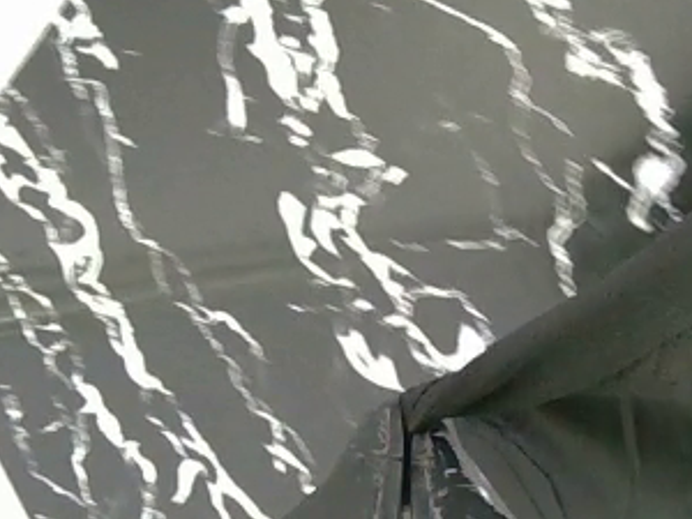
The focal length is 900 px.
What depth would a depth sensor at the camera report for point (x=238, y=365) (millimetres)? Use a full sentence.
The z-distance from the camera to point (x=238, y=365) is 347 millimeters.
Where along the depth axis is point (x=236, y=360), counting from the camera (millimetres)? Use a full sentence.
The distance between the lens and point (x=236, y=360) is 348 millimeters.
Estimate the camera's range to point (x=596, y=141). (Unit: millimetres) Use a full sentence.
In this image, the depth of point (x=596, y=141) is roughly 261 millimeters.
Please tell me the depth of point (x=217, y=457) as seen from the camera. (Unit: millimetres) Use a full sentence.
Relative to the camera, point (x=217, y=457) sits at a depth of 358 millimeters.
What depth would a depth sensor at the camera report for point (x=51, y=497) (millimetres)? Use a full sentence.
The range from the camera to point (x=51, y=497) is 419 millimeters.
